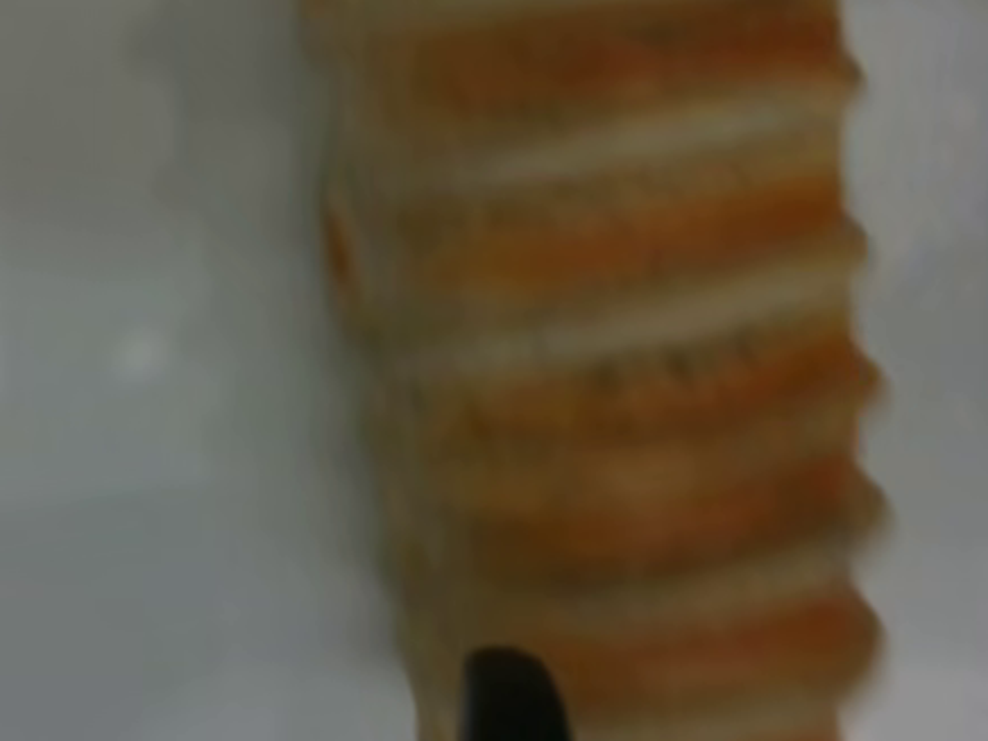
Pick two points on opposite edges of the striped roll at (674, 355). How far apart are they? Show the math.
True size ≈ 6.1 cm
Opposite edges: (360, 377), (860, 343)
Size in the image = √((860 - 360)² + (377 - 343)²) = 501 px
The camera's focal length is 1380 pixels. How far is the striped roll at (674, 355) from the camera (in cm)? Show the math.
Distance = focal length · true size / size in the image = 1380 · 6.1 / 501 = 16.8 cm
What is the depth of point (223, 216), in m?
0.18
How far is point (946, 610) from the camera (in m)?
0.21
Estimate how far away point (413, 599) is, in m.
0.18
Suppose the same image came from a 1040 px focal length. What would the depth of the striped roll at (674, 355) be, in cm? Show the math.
Distance = focal length · true size / size in the image = 1040 · 6.1 / 501 = 12.7 cm
